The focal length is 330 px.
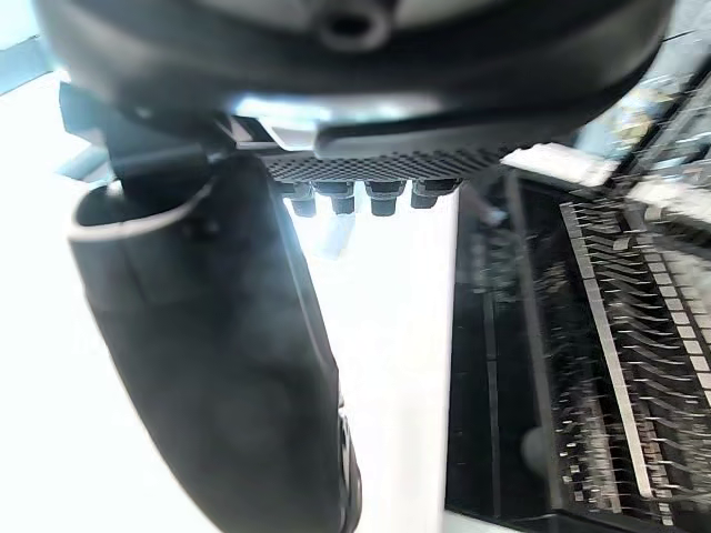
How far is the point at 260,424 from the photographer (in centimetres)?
5.8

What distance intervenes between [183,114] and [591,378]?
465 millimetres

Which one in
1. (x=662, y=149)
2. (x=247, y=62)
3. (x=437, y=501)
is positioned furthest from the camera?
(x=662, y=149)

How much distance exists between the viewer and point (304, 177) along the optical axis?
8.7cm

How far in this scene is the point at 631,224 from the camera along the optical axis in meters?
0.57

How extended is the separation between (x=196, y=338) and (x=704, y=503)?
0.47m

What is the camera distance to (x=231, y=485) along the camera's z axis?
6.1cm

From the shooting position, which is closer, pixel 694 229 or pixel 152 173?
pixel 152 173

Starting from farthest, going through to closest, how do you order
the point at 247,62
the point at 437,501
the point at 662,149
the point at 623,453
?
the point at 662,149, the point at 623,453, the point at 437,501, the point at 247,62

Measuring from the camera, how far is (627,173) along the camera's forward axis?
573 millimetres

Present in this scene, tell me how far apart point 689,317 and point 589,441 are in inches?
10.81

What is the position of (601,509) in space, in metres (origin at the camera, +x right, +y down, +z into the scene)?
(0.215, 0.211, 0.294)

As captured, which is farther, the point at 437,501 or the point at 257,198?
the point at 437,501

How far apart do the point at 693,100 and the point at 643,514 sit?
1.754 ft

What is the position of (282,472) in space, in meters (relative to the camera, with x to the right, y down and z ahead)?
(-0.014, 0.038, 0.063)

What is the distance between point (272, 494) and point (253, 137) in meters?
0.07

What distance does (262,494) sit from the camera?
6.4cm

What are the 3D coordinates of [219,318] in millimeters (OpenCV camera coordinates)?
(-21, 7, 51)

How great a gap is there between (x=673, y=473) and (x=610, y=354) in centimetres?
12.9

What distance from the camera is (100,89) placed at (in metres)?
0.05

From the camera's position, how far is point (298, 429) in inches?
2.45

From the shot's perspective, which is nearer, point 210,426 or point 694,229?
point 210,426

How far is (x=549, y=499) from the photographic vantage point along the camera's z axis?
28.2cm
